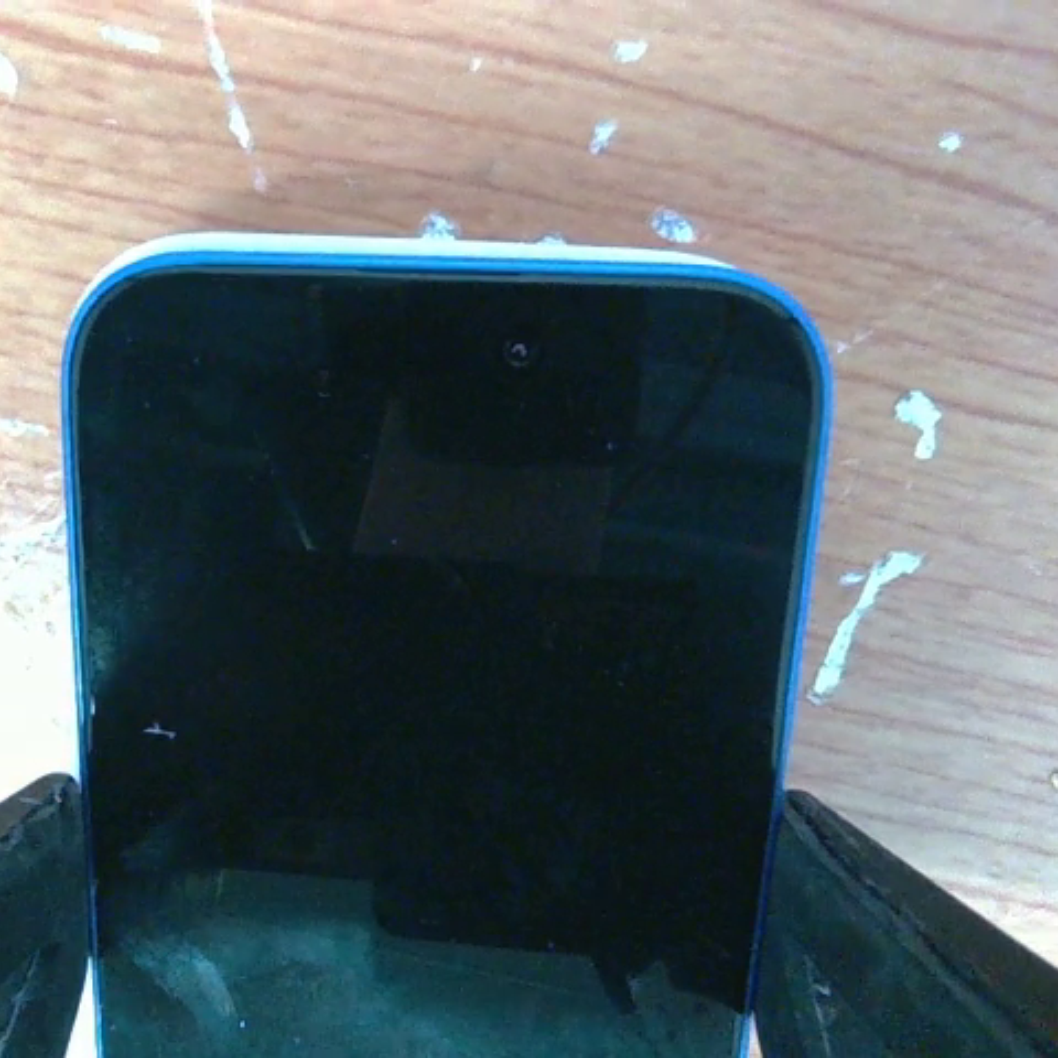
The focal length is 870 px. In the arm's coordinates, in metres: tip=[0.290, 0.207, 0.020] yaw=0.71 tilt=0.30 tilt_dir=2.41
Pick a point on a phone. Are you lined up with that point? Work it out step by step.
Phone: pixel (446, 519)
Where the gripper would land: (426, 818)
Error right in the image ≈ 0.002 m
Error up in the image ≈ 0.035 m
Image right, in the arm's axes = (cos(yaw), sin(yaw)) = (cos(0.71), sin(0.71)) = (0.758, 0.652)
Image up, in the arm's axes = (-sin(yaw), cos(yaw)) = (-0.652, 0.758)
Move = error right * image right + error up * image up = 0.002 * (0.758, 0.652) + 0.035 * (-0.652, 0.758) = (-0.021, 0.028) m
New position = tip + move = (0.290, 0.207) + (-0.021, 0.028) = (0.269, 0.235) m
Length of the move = sqrt((-0.021)^2 + 0.028^2) = 0.035 m
Lined up (within 0.02 m)? 0.035 >= 0.02, so no
